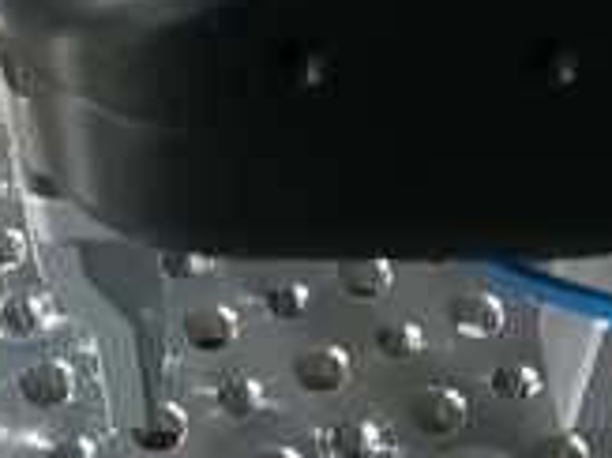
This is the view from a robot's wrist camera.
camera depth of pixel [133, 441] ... 0.178 m
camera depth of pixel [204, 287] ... 0.195 m
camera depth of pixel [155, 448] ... 0.181 m
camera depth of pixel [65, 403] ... 0.182 m
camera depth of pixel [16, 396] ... 0.182 m
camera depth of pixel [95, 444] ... 0.177 m
